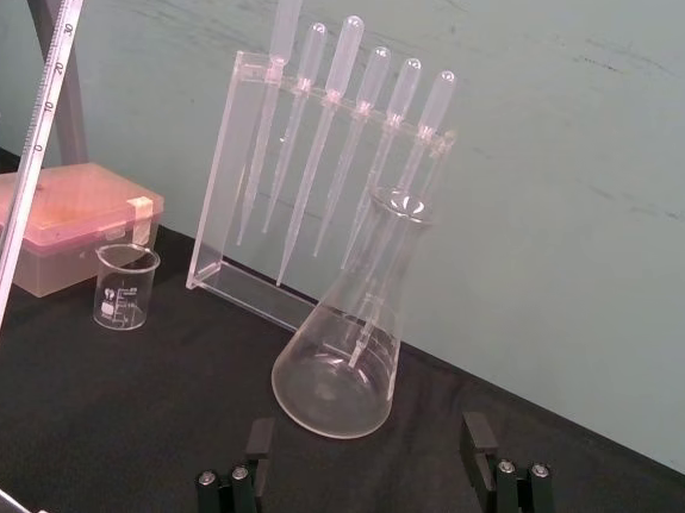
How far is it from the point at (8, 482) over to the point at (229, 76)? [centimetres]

about 59.4 cm

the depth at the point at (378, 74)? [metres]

about 0.315 m

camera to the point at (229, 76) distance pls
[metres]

about 0.681 m

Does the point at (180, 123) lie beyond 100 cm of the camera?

no

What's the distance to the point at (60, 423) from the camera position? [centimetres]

about 24.6 cm

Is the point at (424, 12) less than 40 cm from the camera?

no

